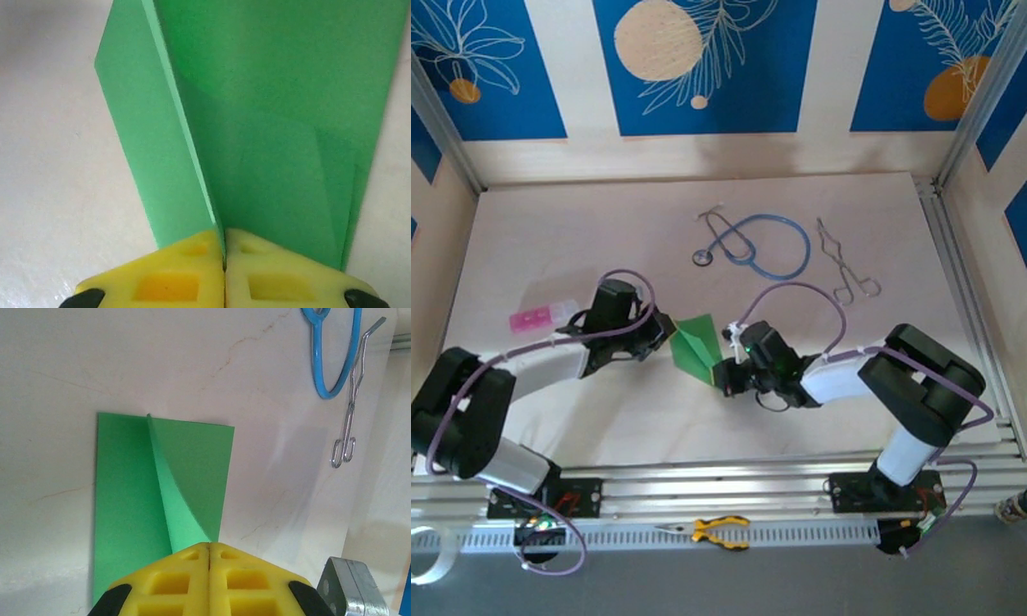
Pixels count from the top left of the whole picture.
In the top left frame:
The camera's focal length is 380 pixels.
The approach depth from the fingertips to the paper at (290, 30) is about 0.026 m.
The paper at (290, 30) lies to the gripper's right.
